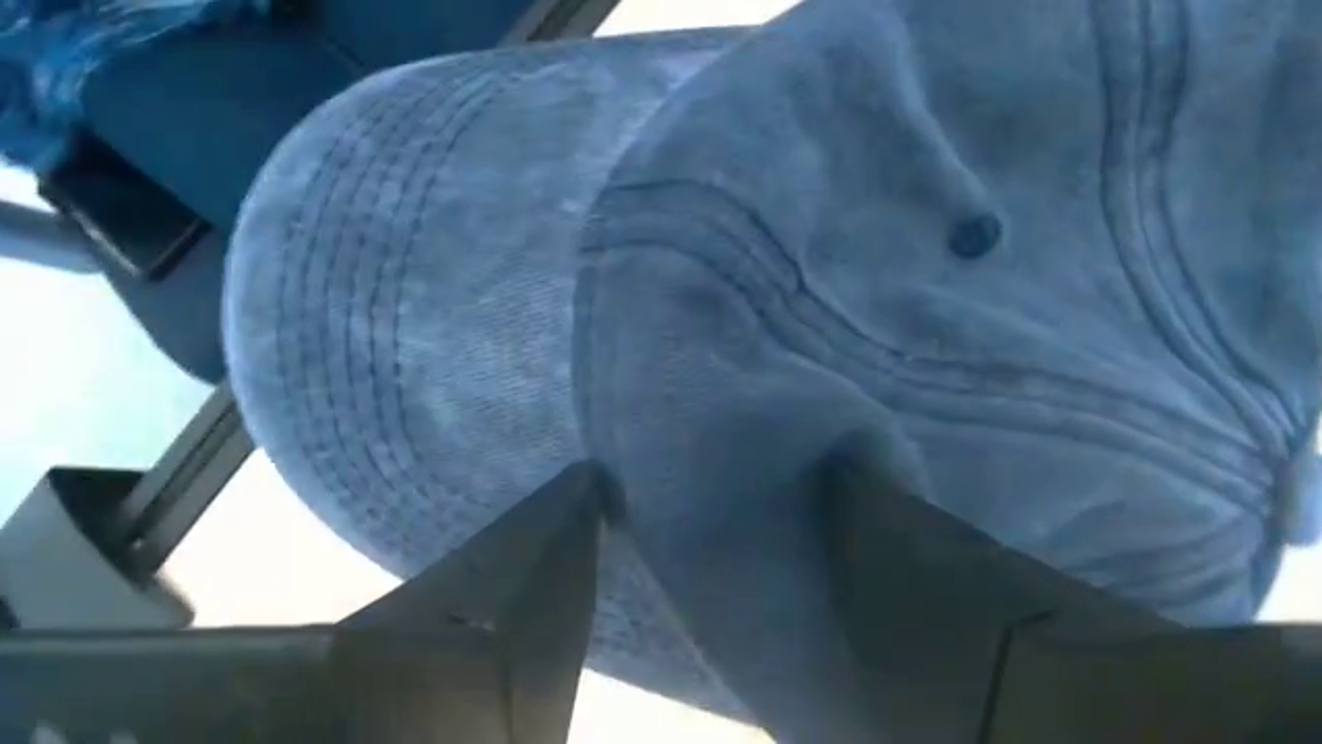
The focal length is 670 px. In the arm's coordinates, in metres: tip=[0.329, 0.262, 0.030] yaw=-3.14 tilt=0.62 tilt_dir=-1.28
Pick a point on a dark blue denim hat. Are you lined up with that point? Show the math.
Dark blue denim hat: pixel (829, 246)
Where the gripper would land if it went straight down: (722, 489)
Gap right in the picture: about 0.018 m
Gap up in the picture: about 0.036 m
Picture right, in the arm's axes = (cos(yaw), sin(yaw)) = (cos(-3.14), sin(-3.14)) = (-1.000, -0.002)
Picture up, in the arm's axes = (-sin(yaw), cos(yaw)) = (0.002, -1.000)
Move = gap right * picture right + gap up * picture up = 0.018 * (-1.000, -0.002) + 0.036 * (0.002, -1.000) = (-0.018, -0.036) m
Target = tip + move = (0.329, 0.262) + (-0.018, -0.036) = (0.311, 0.226) m
Length of the move = sqrt((-0.018)^2 + (-0.036)^2) = 0.040 m
Lined up (within 0.02 m)? 0.040 >= 0.02, so no
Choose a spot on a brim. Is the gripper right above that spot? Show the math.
Brim: pixel (465, 311)
Where the gripper would land if it went straight down: (722, 489)
Gap right in the picture: about -0.039 m
Gap up in the picture: about 0.028 m
Picture right, in the arm's axes = (cos(yaw), sin(yaw)) = (cos(-3.14), sin(-3.14)) = (-1.000, -0.002)
Picture up, in the arm's axes = (-sin(yaw), cos(yaw)) = (0.002, -1.000)
Move = gap right * picture right + gap up * picture up = -0.039 * (-1.000, -0.002) + 0.028 * (0.002, -1.000) = (0.039, -0.028) m
Target = tip + move = (0.329, 0.262) + (0.039, -0.028) = (0.368, 0.234) m
Length of the move = sqrt(0.039^2 + (-0.028)^2) = 0.048 m
Lined up (within 0.02 m)? 0.048 >= 0.02, so no
